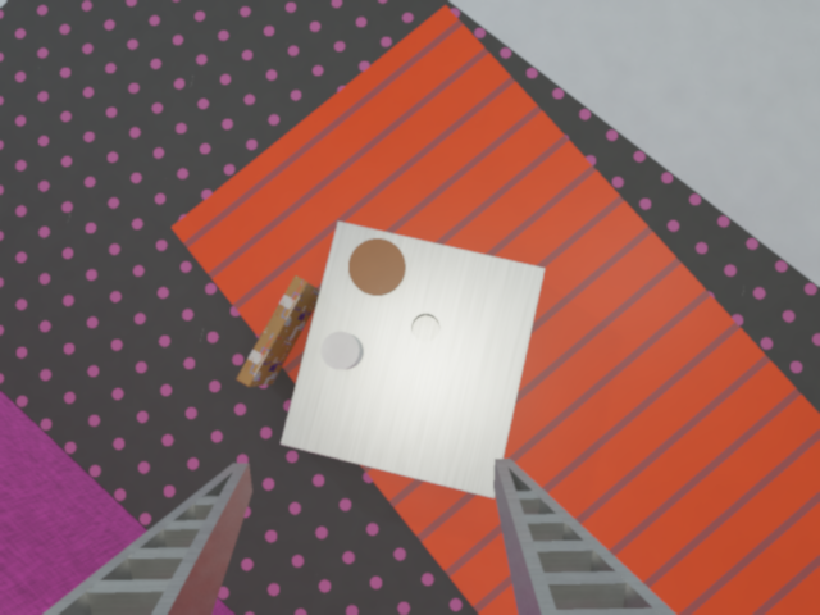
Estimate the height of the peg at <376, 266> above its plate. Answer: approx. 0.006 meters
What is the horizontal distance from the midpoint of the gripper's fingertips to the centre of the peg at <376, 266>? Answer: approx. 0.119 meters
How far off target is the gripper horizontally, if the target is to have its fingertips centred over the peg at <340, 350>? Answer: approx. 0.072 meters
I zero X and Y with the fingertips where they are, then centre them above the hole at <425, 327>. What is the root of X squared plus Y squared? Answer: approx. 0.062 meters
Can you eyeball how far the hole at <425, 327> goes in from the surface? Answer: approx. 0.028 meters
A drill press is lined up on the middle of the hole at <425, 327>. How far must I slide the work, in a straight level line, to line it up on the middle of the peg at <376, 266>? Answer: approx. 0.068 meters
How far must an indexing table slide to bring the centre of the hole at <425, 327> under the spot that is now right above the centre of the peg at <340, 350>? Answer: approx. 0.072 meters
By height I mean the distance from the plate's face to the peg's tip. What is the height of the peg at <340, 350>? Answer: approx. 0.032 meters
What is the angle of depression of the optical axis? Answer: approx. 84°
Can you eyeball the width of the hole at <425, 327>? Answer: approx. 0.025 meters
